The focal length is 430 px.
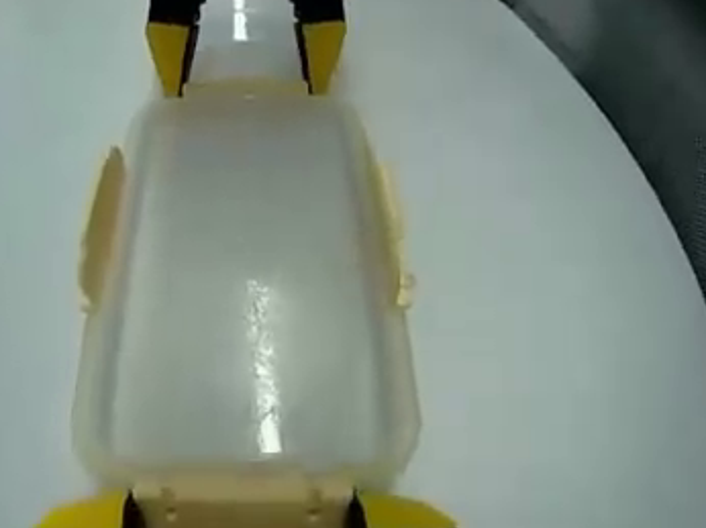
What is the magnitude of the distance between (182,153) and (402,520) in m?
0.15

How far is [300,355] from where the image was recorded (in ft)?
0.42

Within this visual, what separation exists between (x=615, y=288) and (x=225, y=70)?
0.24 meters

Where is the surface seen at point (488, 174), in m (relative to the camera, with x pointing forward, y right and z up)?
(0.211, 0.071, 0.045)

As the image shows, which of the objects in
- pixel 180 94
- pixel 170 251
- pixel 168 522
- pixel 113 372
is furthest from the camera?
pixel 180 94

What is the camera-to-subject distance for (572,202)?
216 mm

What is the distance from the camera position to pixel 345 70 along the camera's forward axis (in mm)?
237

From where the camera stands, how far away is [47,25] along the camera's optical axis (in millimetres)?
240

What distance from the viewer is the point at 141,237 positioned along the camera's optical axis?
13.9 cm

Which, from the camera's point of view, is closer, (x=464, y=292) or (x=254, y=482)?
(x=254, y=482)

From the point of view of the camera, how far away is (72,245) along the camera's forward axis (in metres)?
0.15

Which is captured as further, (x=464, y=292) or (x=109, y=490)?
(x=464, y=292)

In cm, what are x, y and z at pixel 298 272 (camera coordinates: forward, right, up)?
(14.3, -1.8, -0.3)

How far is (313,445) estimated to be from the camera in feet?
0.38

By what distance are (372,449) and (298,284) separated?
2.26 inches

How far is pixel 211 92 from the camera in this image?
198mm

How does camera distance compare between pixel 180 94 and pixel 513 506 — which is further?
pixel 180 94

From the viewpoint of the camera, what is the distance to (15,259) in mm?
138

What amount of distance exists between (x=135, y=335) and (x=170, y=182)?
6.5 centimetres

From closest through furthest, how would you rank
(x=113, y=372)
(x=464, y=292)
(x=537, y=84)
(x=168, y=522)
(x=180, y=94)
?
(x=168, y=522) < (x=113, y=372) < (x=464, y=292) < (x=180, y=94) < (x=537, y=84)

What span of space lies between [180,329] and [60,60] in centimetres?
22.6

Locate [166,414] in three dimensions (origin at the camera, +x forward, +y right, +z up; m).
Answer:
(0.110, -0.052, -0.044)

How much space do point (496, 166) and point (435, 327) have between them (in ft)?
0.34
